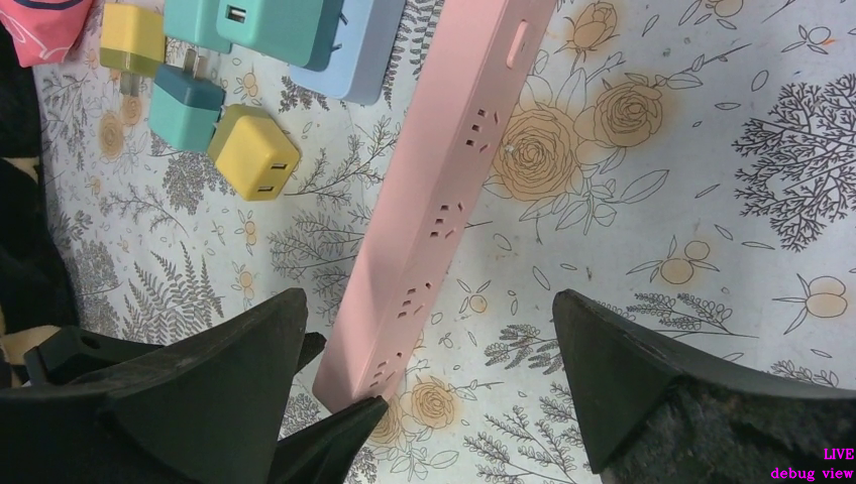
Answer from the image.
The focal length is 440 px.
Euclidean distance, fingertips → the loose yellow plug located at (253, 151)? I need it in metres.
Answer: 0.159 m
